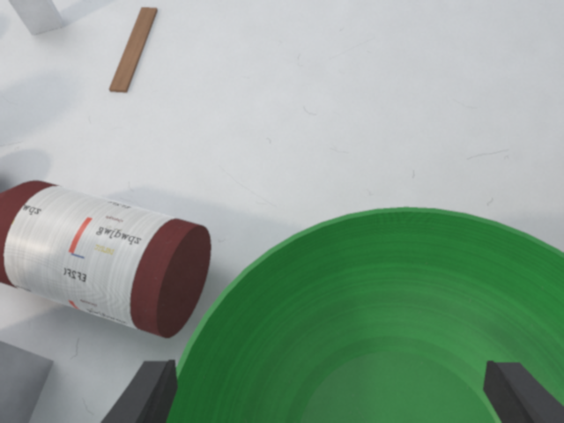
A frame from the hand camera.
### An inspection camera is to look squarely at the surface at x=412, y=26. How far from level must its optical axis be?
Around 90°

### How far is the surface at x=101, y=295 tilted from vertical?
Around 39°

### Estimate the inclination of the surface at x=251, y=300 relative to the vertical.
Around 16°

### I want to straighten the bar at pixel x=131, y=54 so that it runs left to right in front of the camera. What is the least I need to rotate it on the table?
Around 82°

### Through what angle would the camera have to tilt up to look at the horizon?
Around 62°

